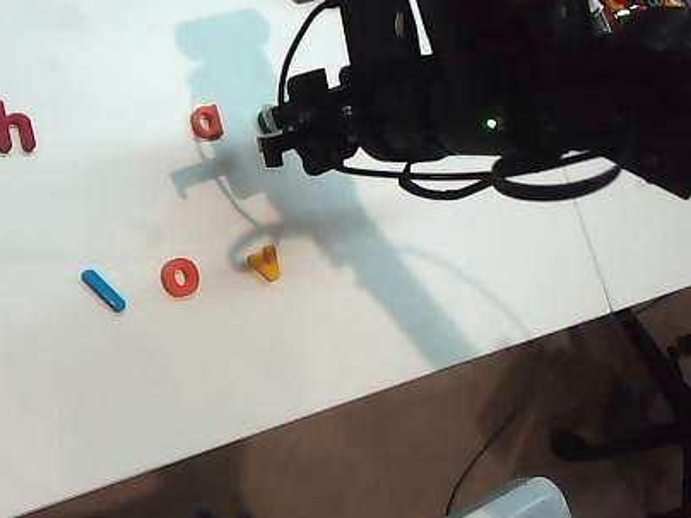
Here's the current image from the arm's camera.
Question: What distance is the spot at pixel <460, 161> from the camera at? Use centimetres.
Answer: The camera sees the spot at pixel <460, 161> at a depth of 67.5 cm.

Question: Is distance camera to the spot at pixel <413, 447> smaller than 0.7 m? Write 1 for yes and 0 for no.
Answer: 0

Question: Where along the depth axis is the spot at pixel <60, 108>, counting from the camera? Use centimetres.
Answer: The spot at pixel <60, 108> has a depth from the camera of 47.0 cm.

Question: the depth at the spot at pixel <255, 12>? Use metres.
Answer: From the viewpoint of this photo, the spot at pixel <255, 12> is 0.582 m away.

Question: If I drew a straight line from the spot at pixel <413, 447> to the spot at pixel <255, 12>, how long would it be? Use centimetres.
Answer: The actual distance between the spot at pixel <413, 447> and the spot at pixel <255, 12> is close to 110.0 cm.

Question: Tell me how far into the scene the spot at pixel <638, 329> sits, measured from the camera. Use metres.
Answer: In camera coordinates, the spot at pixel <638, 329> has a depth of 1.933 m.

